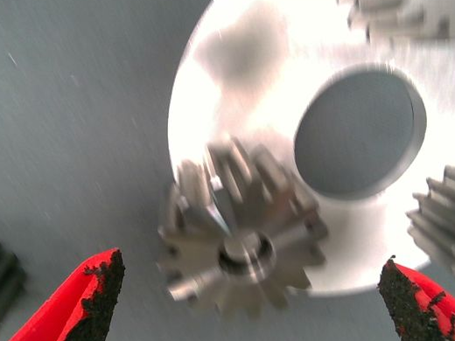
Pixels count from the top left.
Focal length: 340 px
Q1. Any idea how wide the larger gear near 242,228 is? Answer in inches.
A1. 1.9 in

